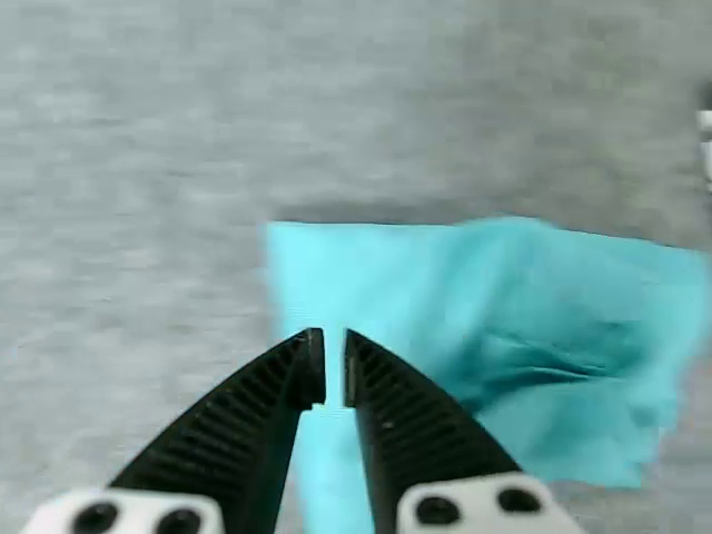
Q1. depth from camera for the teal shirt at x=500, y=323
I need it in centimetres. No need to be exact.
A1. around 22 cm

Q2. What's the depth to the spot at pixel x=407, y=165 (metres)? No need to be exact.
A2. around 0.21 m

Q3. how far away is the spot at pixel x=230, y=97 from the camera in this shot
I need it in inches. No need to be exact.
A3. around 8 in

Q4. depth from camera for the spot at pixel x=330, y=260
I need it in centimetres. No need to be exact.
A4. around 22 cm

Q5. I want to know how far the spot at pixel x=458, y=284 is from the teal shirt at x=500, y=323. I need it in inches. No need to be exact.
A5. around 1 in

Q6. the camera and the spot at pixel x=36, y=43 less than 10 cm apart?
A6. no

